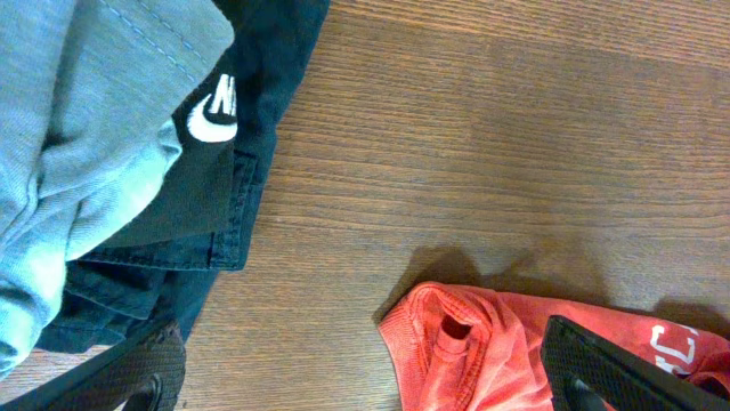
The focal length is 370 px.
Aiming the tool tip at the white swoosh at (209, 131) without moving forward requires 5.4 cm to the left and 3.9 cm up.
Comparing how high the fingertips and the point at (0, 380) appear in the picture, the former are higher.
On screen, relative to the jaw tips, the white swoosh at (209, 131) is higher.
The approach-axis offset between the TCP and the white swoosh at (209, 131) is 5.7 cm.
